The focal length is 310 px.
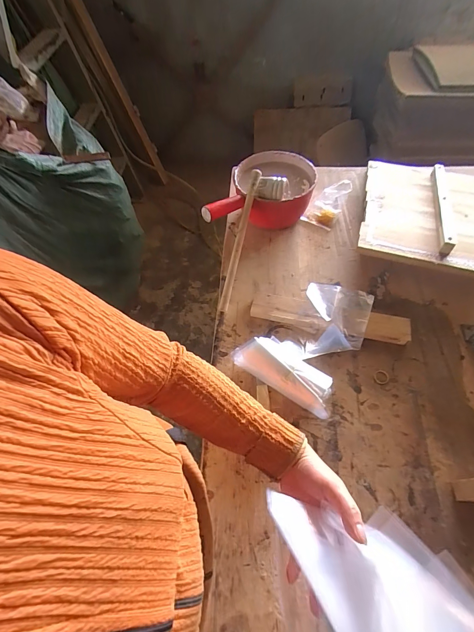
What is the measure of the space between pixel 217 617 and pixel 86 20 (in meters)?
1.644

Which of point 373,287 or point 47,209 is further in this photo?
point 47,209

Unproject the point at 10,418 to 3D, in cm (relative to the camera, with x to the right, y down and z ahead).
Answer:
(-11.8, 5.3, 16.0)

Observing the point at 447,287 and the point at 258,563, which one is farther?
the point at 447,287

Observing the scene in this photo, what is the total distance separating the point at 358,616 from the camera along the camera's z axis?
259mm

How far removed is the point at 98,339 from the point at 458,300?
670 mm

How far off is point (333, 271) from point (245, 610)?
0.591 meters

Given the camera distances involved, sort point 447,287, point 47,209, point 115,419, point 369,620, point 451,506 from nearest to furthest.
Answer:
point 115,419
point 369,620
point 451,506
point 447,287
point 47,209

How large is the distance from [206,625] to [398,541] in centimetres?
27.6

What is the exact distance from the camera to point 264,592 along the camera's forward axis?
1.315 feet

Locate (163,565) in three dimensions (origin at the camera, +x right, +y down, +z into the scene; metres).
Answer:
(-0.048, 0.165, 0.203)

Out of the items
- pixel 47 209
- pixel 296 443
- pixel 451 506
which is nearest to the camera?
pixel 296 443

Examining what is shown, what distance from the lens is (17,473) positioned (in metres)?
0.152

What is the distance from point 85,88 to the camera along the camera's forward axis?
1279 millimetres

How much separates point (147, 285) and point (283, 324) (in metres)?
1.301

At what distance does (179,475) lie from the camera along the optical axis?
234 millimetres

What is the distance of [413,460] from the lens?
0.475m

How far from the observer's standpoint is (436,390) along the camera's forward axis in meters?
0.530

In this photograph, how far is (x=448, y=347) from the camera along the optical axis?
0.574 m

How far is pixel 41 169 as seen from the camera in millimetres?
851

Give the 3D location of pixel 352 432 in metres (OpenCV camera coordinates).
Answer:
(0.188, 0.189, 0.500)

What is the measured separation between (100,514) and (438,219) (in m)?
0.780

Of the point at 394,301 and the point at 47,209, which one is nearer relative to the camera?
the point at 394,301
